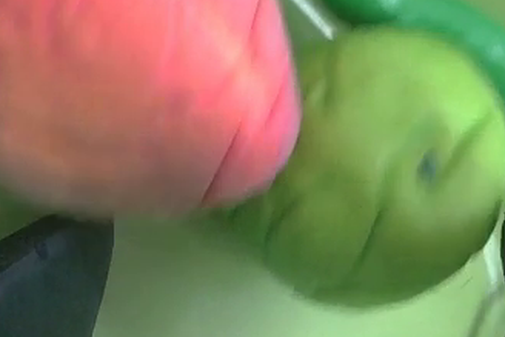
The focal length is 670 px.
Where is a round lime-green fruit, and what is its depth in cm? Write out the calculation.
Location: (371, 219)
Edges: (329, 302), (440, 40)
Size in the image = √((440 − 329)² + (302 − 40)²) = 285 px
True size ≈ 6.2 cm
Distance from the camera = focal length × true size ÷ size in the image = 670 × 6.2 ÷ 285 = 14.6 cm
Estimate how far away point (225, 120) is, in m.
0.107
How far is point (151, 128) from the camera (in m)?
0.105
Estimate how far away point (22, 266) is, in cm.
10.7
